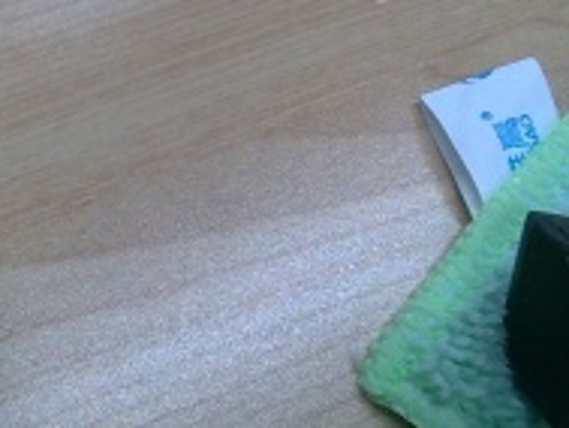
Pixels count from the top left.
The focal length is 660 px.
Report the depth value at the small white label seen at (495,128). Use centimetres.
It's 12.4 centimetres away.
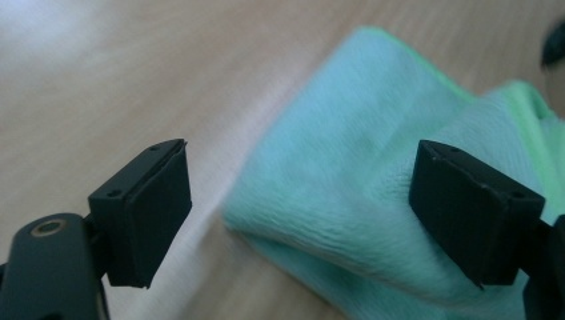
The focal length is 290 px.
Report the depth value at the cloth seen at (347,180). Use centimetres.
It's 10.4 centimetres away.
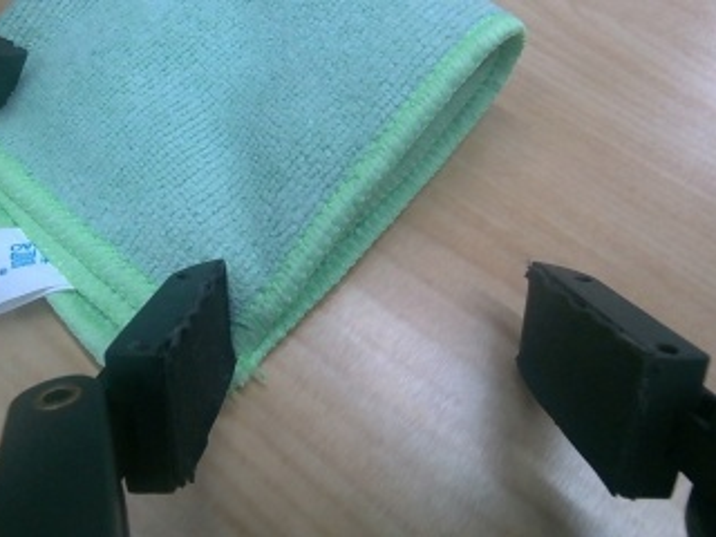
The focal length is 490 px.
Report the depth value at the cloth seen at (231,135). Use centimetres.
It's 11.3 centimetres away.
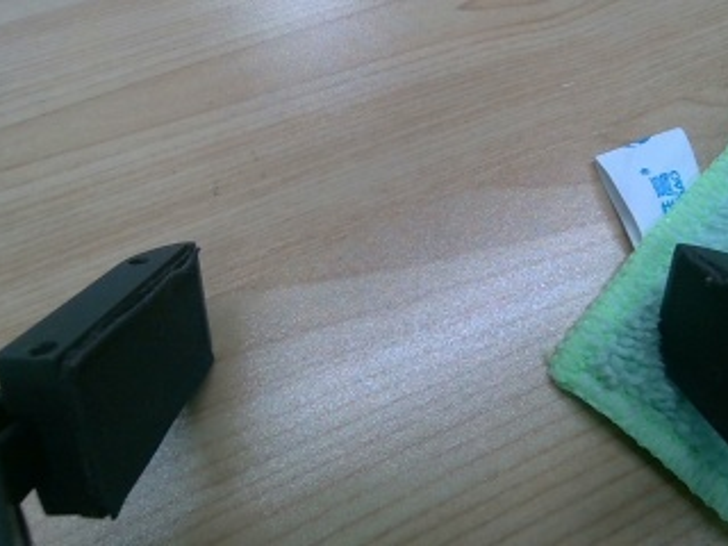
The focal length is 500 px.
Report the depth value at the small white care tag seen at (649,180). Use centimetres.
It's 11.0 centimetres away.
